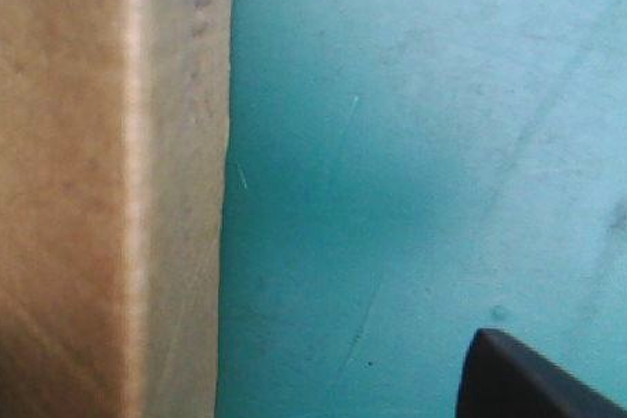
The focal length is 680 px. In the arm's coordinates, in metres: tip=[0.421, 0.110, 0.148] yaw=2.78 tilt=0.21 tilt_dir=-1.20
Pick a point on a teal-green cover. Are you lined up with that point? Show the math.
Teal-green cover: at (444, 151)
Going straight down, the gripper lands at: (252, 262)
Gap right in the image ≈ 0.048 m
Gap up in the image ≈ 0.032 m
Image right, in the arm's axes = (cos(yaw), sin(yaw)) = (cos(2.78), sin(2.78)) = (-0.935, 0.354)
Image up, in the arm's axes = (-sin(yaw), cos(yaw)) = (-0.354, -0.935)
Move = gap right × image right + gap up × image up = 0.048 × (-0.935, 0.354) + 0.032 × (-0.354, -0.935) = (-0.056, -0.013) m
New position = tip + move = (0.421, 0.110) + (-0.056, -0.013) = (0.365, 0.097) m
Distance to move = √((-0.056)² + (-0.013)²) = 0.057 m
Lined up (within 0.02 m)? 0.057 ≥ 0.02, so no
